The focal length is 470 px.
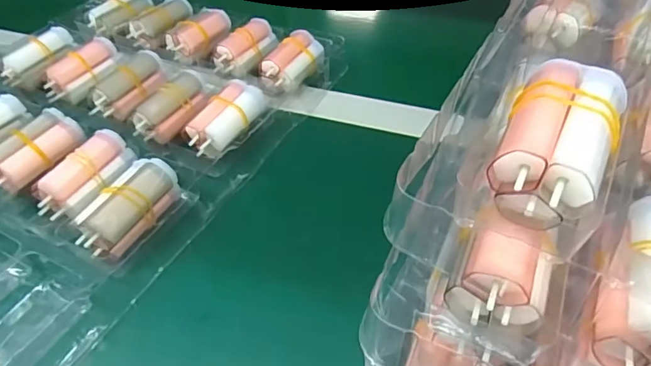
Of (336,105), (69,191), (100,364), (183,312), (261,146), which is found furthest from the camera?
(336,105)

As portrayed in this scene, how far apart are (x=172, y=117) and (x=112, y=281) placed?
138mm

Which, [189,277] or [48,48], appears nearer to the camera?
[189,277]

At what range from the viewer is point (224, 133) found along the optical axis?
1.146ft

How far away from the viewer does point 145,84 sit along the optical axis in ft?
1.31

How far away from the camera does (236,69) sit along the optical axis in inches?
16.80

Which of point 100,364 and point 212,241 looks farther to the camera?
point 212,241

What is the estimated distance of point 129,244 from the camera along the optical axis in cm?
29.5

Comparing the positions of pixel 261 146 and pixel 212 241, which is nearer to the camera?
pixel 212 241

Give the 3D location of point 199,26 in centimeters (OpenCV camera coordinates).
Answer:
(-11.8, -14.6, 44.5)

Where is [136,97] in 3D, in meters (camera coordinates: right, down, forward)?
(-0.156, -0.071, 0.390)

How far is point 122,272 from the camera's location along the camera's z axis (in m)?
0.29

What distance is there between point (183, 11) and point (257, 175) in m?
0.23

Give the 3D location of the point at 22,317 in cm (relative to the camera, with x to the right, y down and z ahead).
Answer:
(-17.2, 7.7, 27.0)

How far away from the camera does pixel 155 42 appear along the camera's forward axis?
1.518ft

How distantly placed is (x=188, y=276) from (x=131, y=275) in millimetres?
34

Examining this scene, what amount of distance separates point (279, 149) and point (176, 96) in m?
0.09

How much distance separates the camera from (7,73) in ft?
1.35

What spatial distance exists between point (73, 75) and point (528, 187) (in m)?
0.39

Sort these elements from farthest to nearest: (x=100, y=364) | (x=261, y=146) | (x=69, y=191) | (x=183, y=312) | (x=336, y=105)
(x=336, y=105) > (x=261, y=146) > (x=69, y=191) > (x=183, y=312) > (x=100, y=364)

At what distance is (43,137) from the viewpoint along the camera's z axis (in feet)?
1.11

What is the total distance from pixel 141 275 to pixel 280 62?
20.8 centimetres

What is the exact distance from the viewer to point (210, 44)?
453 millimetres
